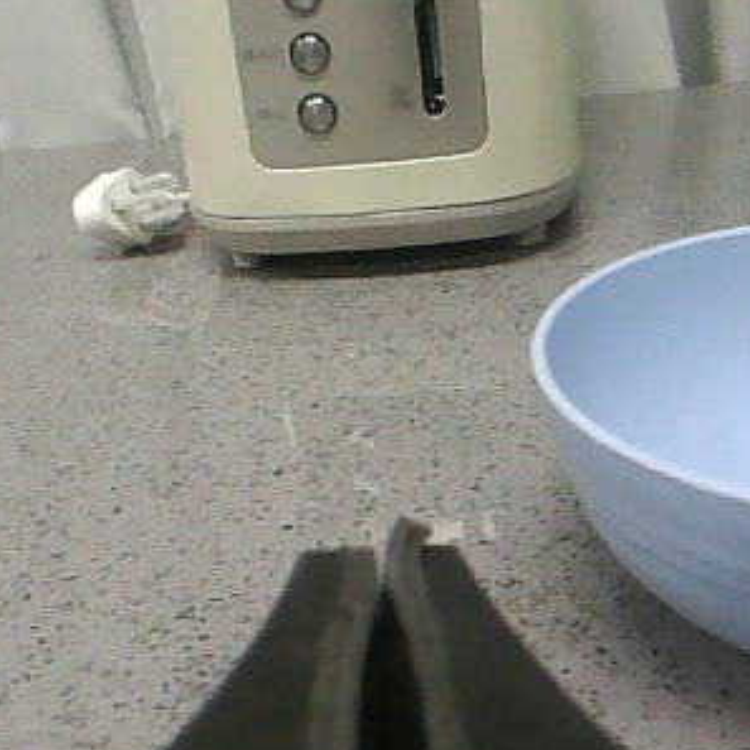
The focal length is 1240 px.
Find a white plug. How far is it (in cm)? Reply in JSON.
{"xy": [125, 208], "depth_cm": 49.5}
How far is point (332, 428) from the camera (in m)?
0.352
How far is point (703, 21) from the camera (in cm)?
67.5
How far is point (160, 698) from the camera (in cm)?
25.2
